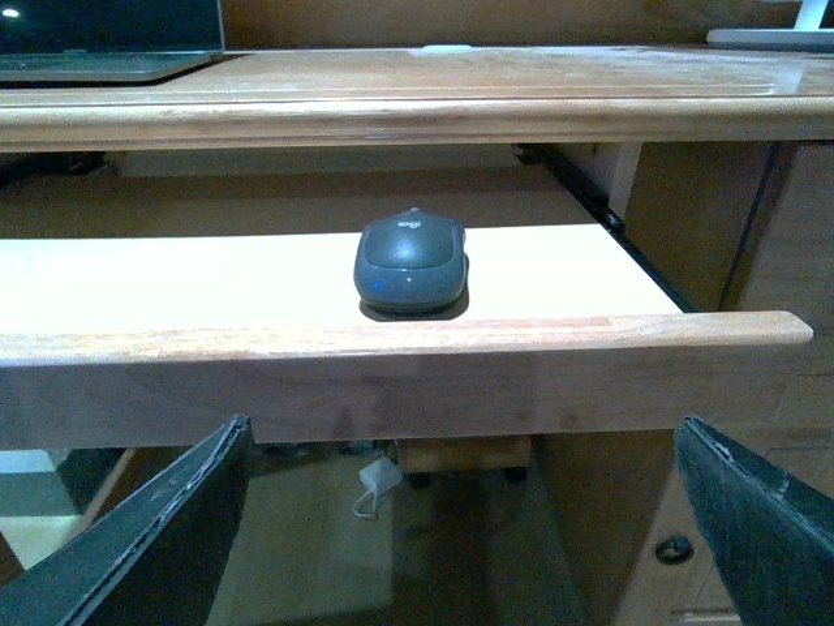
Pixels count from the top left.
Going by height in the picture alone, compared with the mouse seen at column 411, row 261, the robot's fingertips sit lower.
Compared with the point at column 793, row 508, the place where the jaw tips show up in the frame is higher.
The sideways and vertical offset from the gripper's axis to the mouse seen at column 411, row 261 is 1.2 cm to the left and 3.2 cm down.
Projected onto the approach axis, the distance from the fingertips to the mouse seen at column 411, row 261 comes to 15.7 cm.
